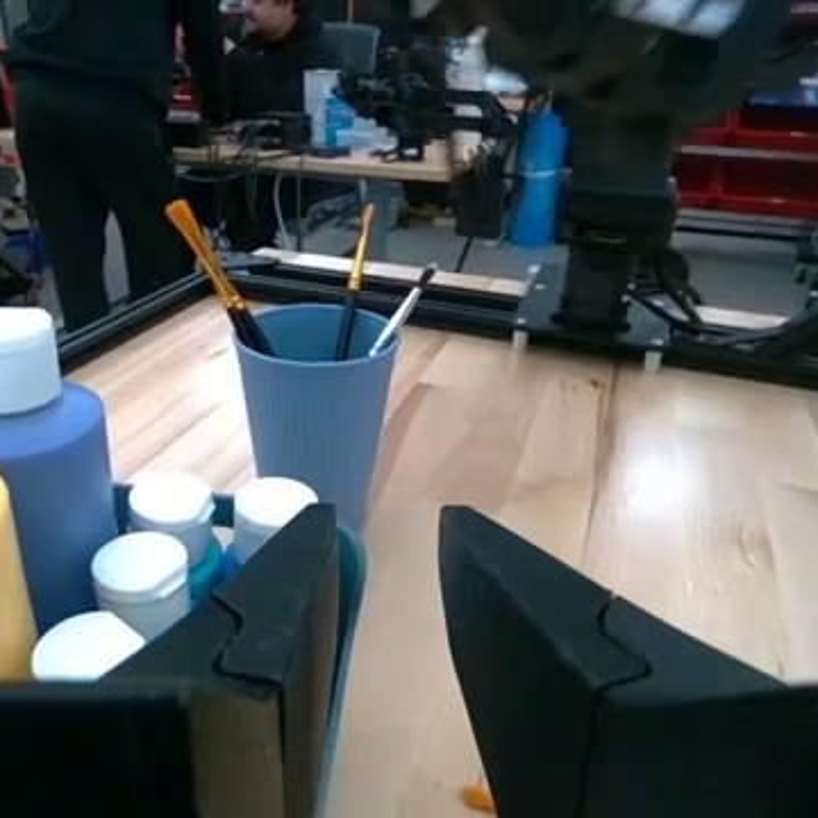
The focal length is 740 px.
Input: Identify whether the blue bottle at column 23, row 421 is left or right of the gripper in the image.
Output: That's left.
Input: What is the depth value of the blue bottle at column 23, row 421?
Output: Its depth is about 20.1 centimeters.
